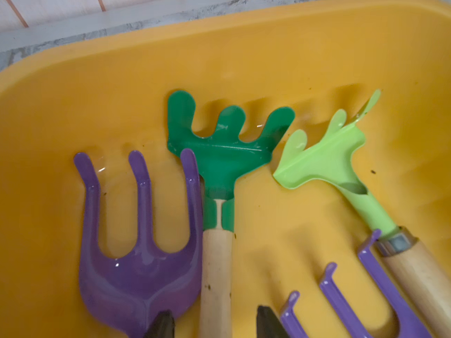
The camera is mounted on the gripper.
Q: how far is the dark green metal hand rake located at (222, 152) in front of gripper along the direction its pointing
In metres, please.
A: ~0.076m.
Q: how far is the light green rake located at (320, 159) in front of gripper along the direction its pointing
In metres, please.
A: ~0.077m.
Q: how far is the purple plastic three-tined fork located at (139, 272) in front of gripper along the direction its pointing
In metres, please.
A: ~0.033m.
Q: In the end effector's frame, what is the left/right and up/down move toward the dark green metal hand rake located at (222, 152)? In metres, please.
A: Right: 0.004m, up: 0.038m.
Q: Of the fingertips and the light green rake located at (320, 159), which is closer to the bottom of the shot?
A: The fingertips.
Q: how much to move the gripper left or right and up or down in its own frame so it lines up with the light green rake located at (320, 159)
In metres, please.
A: Right: 0.067m, up: 0.033m.
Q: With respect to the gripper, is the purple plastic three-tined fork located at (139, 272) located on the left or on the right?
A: Left.
